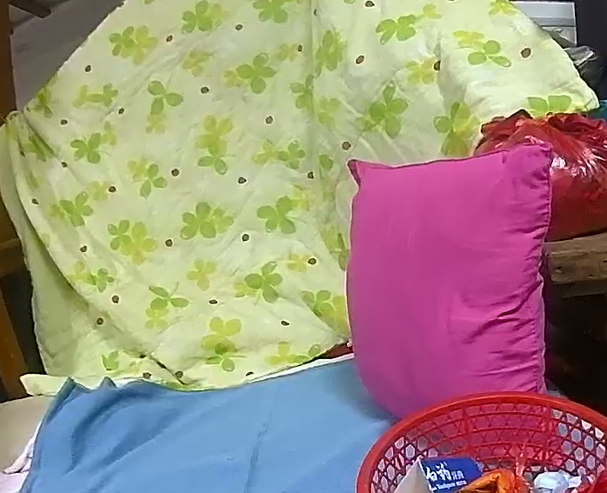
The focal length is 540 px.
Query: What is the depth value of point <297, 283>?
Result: 1.259 metres.
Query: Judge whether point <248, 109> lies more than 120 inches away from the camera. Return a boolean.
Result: False
